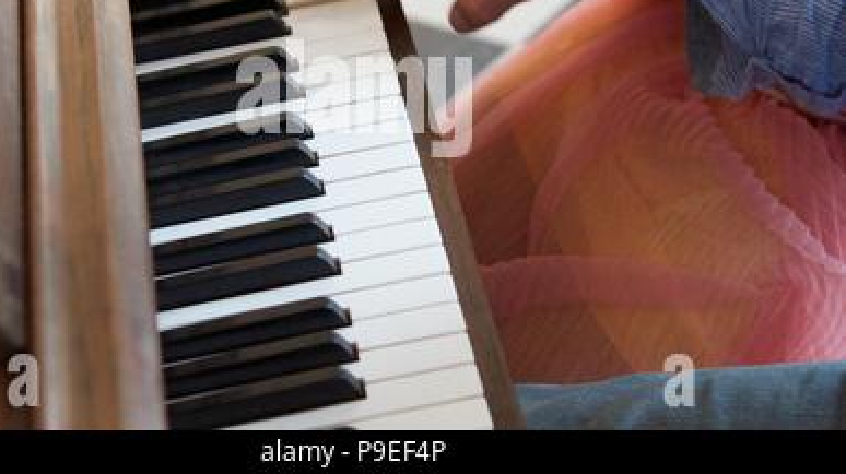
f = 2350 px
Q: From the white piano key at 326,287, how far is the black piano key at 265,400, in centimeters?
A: 8 cm
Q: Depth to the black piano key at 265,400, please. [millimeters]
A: 1113 mm
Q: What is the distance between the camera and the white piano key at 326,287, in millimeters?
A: 1168 mm
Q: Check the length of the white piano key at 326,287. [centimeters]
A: 15 cm
